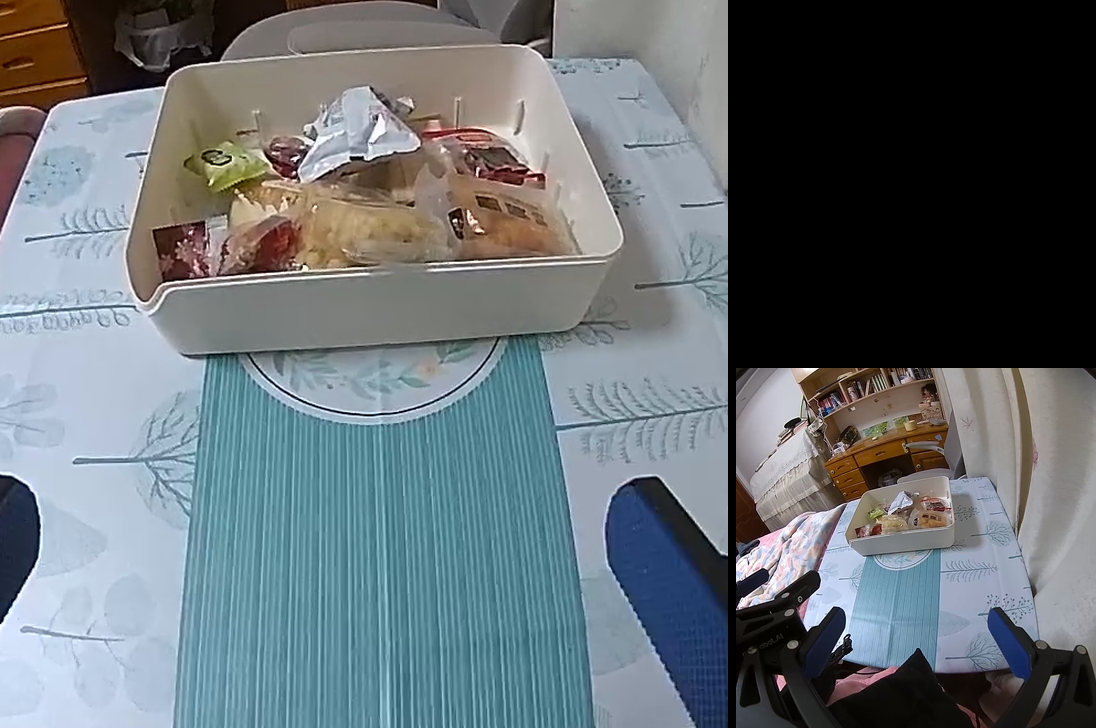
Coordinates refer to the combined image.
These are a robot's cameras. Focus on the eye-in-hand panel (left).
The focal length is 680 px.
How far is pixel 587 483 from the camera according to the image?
402mm

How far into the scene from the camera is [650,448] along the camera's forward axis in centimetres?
41.2

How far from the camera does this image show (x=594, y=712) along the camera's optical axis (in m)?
0.326

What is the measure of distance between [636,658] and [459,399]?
7.83 inches

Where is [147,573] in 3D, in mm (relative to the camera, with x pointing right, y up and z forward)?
(-126, -126, 378)

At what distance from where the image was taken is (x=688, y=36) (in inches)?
21.71

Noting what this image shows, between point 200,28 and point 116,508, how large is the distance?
1529 mm

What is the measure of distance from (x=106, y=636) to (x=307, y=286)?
9.43 inches

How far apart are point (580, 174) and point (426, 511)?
0.253 m

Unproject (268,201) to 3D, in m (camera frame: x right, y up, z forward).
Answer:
(-0.071, 0.120, 0.493)

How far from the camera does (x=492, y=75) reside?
0.538 meters

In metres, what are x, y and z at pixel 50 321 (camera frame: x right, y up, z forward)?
(-0.240, 0.029, 0.483)

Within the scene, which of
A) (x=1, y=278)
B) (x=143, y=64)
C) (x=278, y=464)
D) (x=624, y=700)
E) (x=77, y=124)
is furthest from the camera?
(x=143, y=64)

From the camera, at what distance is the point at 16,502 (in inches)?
3.88

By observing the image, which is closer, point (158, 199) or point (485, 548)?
point (485, 548)

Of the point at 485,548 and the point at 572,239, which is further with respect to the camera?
the point at 572,239

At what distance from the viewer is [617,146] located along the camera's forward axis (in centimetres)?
57.2

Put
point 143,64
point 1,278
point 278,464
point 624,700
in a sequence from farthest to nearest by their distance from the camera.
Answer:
point 143,64, point 1,278, point 278,464, point 624,700

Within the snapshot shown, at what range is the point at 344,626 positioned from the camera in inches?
14.19

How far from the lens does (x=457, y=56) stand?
522 mm

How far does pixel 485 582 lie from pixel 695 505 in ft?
0.472

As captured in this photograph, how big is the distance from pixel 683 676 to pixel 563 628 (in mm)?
295
